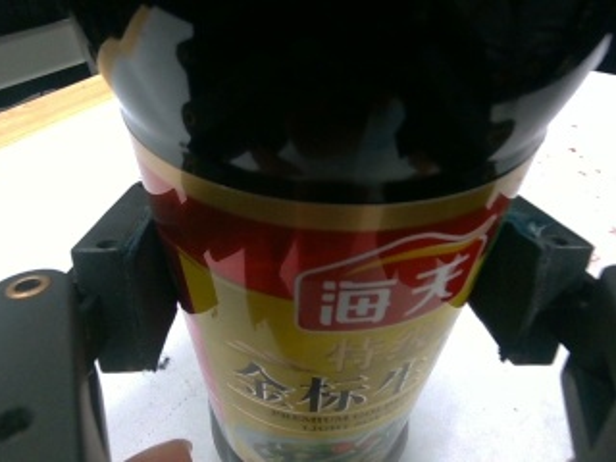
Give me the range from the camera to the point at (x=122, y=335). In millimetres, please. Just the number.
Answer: 79
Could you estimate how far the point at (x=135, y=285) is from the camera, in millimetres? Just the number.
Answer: 76
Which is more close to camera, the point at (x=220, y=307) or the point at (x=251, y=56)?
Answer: point at (x=251, y=56)
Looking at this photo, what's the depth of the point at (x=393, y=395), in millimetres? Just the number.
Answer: 92
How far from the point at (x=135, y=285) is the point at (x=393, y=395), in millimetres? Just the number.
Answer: 59
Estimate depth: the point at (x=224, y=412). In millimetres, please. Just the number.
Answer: 106
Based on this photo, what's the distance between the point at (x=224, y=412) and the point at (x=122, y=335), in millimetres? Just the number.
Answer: 40
